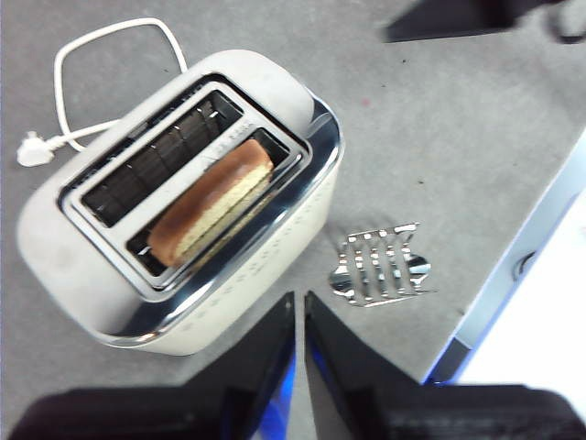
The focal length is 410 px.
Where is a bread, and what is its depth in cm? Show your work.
Location: (206, 205)
Edge pixels: (155, 256), (265, 152)
Size in pixels = √((265 − 155)² + (256 − 152)²) = 151 px
Physical size ≈ 10.0 cm
Depth = focal length × physical size ÷ size in pixels = 410 × 10.0 ÷ 151 = 27.2 cm
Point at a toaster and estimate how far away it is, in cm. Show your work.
Location: (101, 205)
Edge pixels: (70, 315), (312, 92)
Size in pixels = √((312 − 70)² + (315 − 92)²) = 329 px
Physical size ≈ 24.4 cm
Depth = focal length × physical size ÷ size in pixels = 410 × 24.4 ÷ 329 = 30.4 cm
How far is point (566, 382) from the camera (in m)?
0.446
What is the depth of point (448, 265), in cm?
48.8
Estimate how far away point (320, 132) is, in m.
0.333
